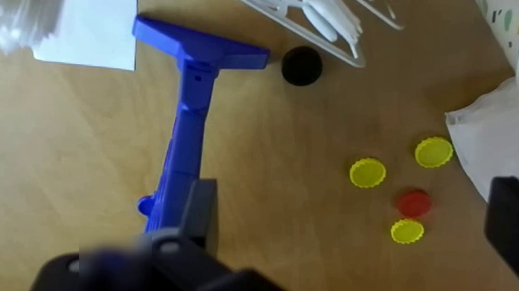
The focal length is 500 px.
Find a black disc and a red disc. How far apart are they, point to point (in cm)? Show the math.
Black disc: at (302, 66), depth ≈ 38.5 cm
Red disc: at (414, 203), depth ≈ 48.5 cm
Offset in the image plane ≈ 16.6 cm
Depth offset = 48.5 - 38.5 = 10.0 cm
Total distance = sqrt(offset in the image plane^2 + depth offset^2) = sqrt(16.6^2 + 10.0^2) = 19.4 cm
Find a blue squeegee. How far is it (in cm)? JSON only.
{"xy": [189, 136], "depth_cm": 29.6}
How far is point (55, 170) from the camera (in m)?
0.453
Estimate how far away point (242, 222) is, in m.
0.506
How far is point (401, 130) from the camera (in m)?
0.437
